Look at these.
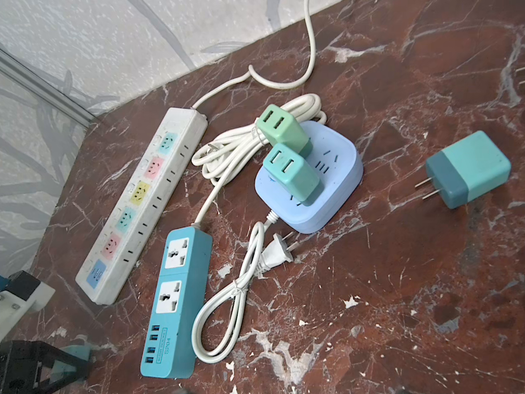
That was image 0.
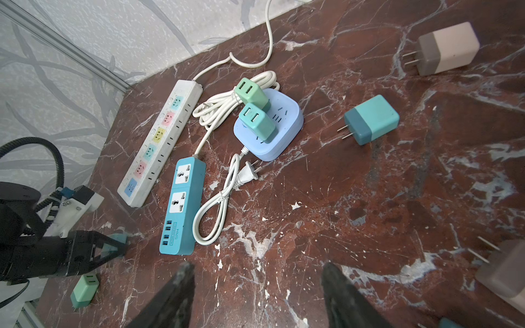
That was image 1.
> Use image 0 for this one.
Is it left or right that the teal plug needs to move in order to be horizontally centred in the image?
Left.
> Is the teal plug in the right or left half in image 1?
Right.
